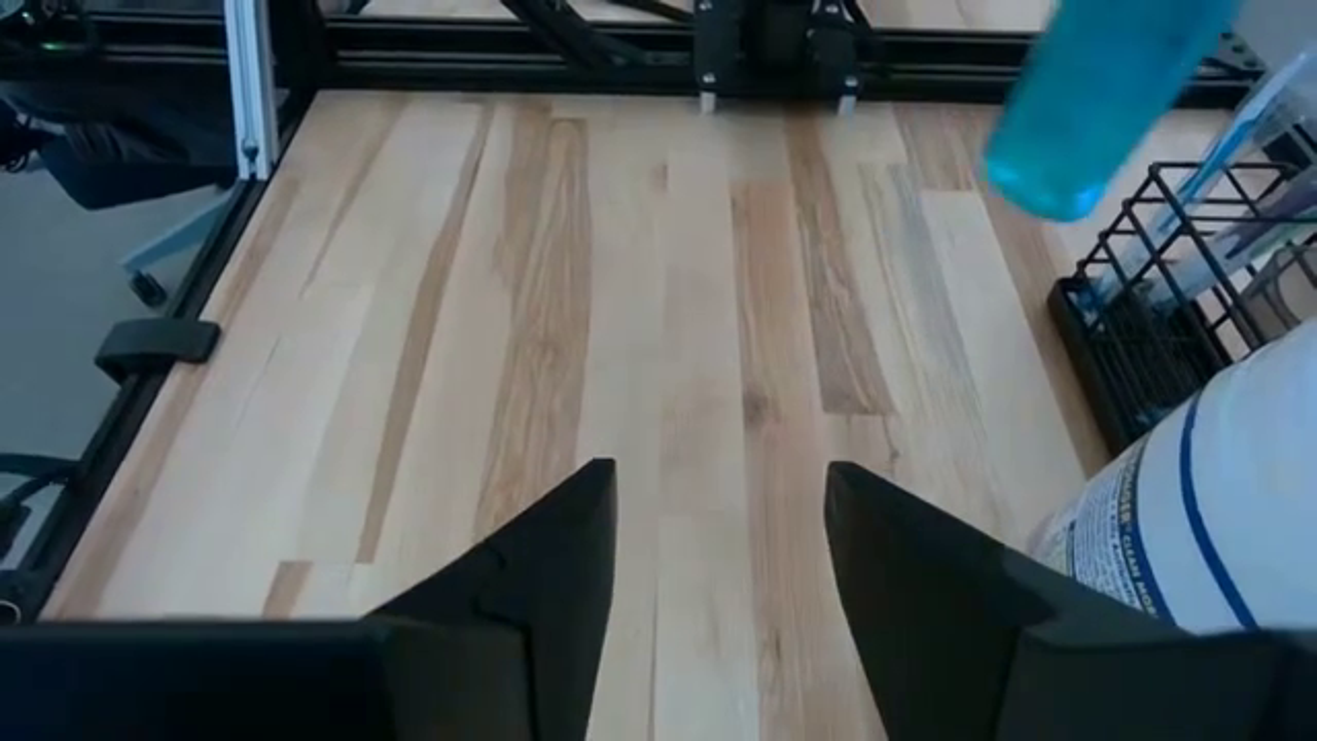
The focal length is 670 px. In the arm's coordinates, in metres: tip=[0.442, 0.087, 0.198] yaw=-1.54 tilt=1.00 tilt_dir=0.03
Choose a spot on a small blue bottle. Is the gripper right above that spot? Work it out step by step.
Small blue bottle: pixel (1118, 52)
Where the gripper would land: (682, 717)
Gap right in the picture ~ 0.095 m
Gap up in the picture ~ 0.101 m
Picture right, in the arm's axes = (cos(yaw), sin(yaw)) = (cos(-1.54), sin(-1.54)) = (0.031, -1.000)
Picture up, in the arm's axes = (-sin(yaw), cos(yaw)) = (1.000, 0.031)
Move = gap right * picture right + gap up * picture up = 0.095 * (0.031, -1.000) + 0.101 * (1.000, 0.031) = (0.104, -0.092) m
Target = tip + move = (0.442, 0.087) + (0.104, -0.092) = (0.546, -0.005) m
Length of the move = sqrt(0.104**2 + (-0.092)**2) = 0.139 m
Lined up (within 0.02 m)? 0.139 >= 0.02, so no
